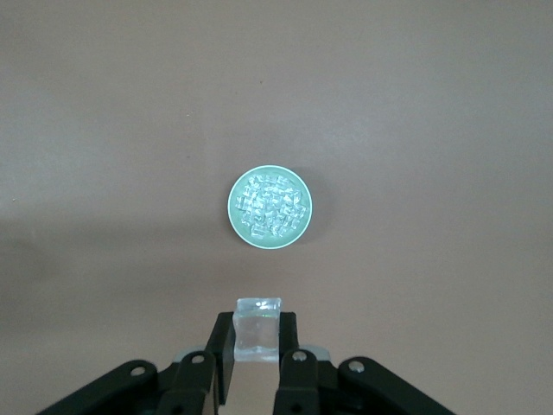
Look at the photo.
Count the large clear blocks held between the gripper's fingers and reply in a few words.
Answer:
Just one block
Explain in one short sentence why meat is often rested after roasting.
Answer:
Resting helps the meat keep its juices when it is sliced.
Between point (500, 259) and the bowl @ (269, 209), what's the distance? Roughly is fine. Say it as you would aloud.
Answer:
forty-two centimetres
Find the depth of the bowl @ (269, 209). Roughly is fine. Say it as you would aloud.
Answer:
fifty-six centimetres
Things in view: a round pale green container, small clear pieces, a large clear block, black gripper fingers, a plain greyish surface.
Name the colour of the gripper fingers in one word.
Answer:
Black
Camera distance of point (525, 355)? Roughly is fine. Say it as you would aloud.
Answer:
sixty-one centimetres
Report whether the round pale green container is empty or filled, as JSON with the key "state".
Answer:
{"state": "filled"}
